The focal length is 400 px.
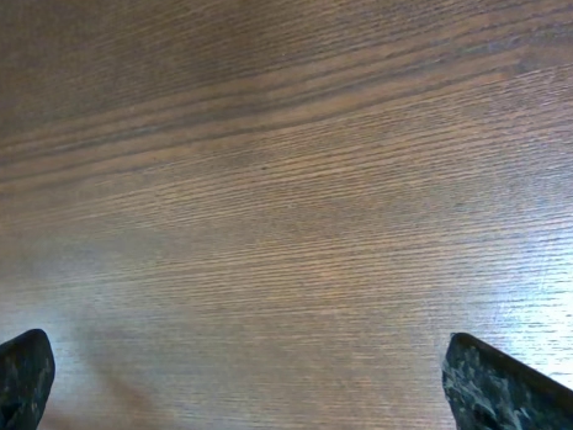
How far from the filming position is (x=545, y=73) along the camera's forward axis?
0.18 meters

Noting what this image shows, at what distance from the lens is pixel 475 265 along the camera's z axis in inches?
7.98

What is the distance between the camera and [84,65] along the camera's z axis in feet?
0.73

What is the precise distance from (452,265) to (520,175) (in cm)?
5.1

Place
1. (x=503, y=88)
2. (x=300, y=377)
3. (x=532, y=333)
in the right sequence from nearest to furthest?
1. (x=503, y=88)
2. (x=532, y=333)
3. (x=300, y=377)

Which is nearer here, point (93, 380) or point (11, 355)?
point (11, 355)

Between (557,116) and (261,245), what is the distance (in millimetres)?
149

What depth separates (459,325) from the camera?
21.1cm

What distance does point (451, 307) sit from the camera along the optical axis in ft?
0.69

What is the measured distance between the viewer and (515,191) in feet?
0.63

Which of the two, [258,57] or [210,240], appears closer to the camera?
[258,57]

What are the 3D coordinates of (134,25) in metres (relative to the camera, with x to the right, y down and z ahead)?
(-0.083, -0.104, 0.210)

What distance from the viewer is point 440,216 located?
0.20m

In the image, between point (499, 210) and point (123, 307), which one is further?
point (123, 307)

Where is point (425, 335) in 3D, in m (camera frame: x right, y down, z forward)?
(0.072, 0.063, 0.216)

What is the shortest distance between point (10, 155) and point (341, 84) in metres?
0.22

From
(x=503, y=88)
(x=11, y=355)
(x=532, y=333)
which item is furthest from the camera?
(x=532, y=333)

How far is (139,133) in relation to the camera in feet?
0.74

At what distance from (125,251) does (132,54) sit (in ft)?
0.39

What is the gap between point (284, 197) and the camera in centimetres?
21.5

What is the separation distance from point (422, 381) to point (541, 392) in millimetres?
167

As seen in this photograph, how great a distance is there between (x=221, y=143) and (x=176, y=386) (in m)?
0.17

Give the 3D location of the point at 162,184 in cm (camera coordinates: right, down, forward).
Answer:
(-7.3, -1.8, 22.9)
